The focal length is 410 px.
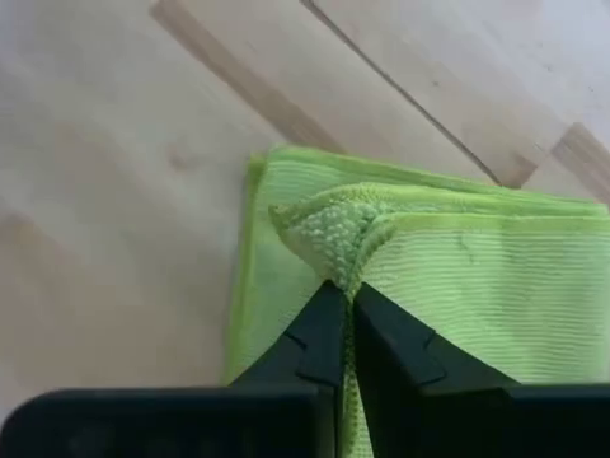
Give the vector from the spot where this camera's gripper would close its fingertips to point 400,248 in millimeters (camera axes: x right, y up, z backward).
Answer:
(20, 12, -37)

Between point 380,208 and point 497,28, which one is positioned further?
point 497,28

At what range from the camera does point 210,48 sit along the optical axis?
0.519 ft

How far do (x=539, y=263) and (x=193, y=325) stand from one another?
5.30 inches

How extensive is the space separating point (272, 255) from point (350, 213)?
0.124ft

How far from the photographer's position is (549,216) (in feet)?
0.511

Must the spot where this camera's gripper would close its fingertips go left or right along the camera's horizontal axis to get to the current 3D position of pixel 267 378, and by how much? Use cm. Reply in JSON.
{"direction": "left", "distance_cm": 1.9}

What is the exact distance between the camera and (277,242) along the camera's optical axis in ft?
0.516

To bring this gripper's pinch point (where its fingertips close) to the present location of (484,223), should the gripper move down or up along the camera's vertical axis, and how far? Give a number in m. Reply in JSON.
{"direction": "up", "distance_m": 0.021}

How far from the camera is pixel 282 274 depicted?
0.157 meters

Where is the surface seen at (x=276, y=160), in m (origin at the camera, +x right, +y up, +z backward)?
(-0.011, 0.026, -0.157)

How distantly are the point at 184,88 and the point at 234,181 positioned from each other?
40 mm

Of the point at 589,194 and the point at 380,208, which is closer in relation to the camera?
the point at 380,208

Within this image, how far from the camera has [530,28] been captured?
0.541ft

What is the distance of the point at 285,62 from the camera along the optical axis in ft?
0.525

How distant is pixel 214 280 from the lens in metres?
0.160

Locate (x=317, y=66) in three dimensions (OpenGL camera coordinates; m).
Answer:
(0.005, 0.063, -0.161)

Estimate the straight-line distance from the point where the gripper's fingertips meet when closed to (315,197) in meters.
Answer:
0.053

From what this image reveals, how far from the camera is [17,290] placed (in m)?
0.156

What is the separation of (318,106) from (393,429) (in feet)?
0.401

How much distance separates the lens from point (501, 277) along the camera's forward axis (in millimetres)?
156

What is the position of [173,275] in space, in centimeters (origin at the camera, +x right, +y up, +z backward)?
(-5.0, -1.8, -15.9)

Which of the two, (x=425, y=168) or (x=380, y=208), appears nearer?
(x=380, y=208)

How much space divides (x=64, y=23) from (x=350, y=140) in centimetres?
11.5

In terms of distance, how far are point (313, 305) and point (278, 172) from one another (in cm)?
8.0
